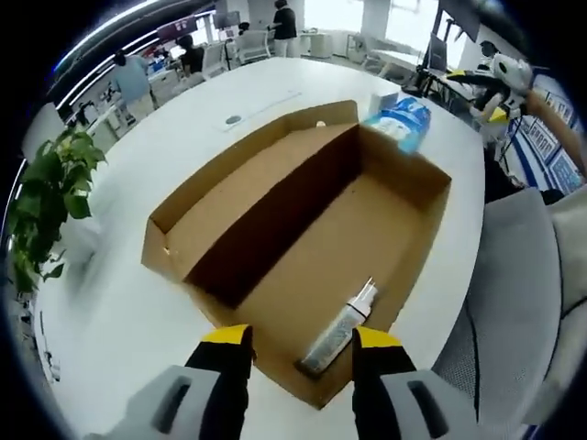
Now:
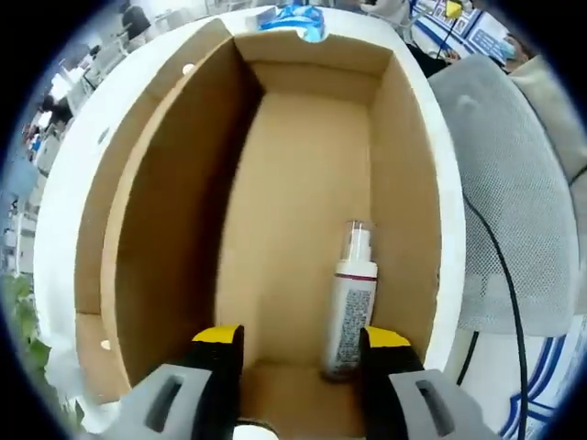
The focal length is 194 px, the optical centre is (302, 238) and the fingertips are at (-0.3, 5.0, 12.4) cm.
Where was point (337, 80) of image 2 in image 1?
[409, 185]
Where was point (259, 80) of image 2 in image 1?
[361, 159]
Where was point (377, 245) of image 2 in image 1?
[378, 300]
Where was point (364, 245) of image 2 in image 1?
[370, 295]
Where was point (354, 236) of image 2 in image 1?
[367, 287]
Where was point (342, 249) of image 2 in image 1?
[356, 291]
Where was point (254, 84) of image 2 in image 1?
[357, 161]
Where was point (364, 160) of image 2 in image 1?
[400, 248]
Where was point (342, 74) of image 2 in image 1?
[413, 183]
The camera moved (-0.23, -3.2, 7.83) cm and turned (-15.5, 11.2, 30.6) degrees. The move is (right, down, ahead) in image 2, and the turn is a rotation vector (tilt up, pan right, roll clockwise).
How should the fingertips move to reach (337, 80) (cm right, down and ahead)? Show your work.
Same point in image 1: (409, 185)
Lens distortion: too large to triangulate
Depth ~ 15.1 cm
Right of the camera ~ 3.6 cm
Down from the camera ~ -16.8 cm
From the fingertips = (right, down, depth) - fingertips = (3.6, -16.8, 15.1) - (-0.3, 5.0, 12.4) = (3.9, -21.8, 2.7) cm
Would the fingertips close on that exact spot? no
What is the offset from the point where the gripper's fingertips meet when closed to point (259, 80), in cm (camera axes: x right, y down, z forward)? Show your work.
Same point in image 1: (361, 159)
Lens distortion: too large to triangulate
Depth ~ 15.6 cm
Right of the camera ~ -4.8 cm
Down from the camera ~ -17.6 cm
From the fingertips = (right, down, depth) - fingertips = (-4.8, -17.6, 15.6) - (-0.3, 5.0, 12.4) = (-4.5, -22.6, 3.2) cm
Would the fingertips close on that exact spot? no
